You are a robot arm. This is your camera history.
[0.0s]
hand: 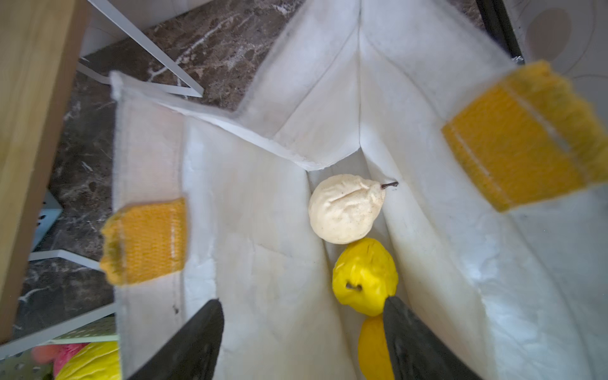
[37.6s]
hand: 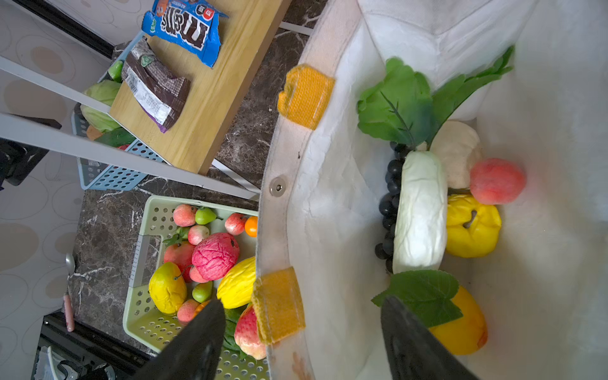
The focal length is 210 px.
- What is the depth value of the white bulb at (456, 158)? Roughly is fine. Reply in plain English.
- Maybe 22 cm.
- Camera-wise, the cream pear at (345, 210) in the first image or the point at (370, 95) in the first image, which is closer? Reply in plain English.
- The point at (370, 95) in the first image is in front.
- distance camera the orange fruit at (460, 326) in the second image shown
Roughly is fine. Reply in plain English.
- About 20 cm.
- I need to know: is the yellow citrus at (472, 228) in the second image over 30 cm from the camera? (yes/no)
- No
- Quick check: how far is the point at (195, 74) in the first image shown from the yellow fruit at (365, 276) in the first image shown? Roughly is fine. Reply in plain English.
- Around 36 cm, point to point.
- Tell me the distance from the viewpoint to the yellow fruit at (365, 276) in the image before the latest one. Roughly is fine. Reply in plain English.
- Depth: 21 cm.
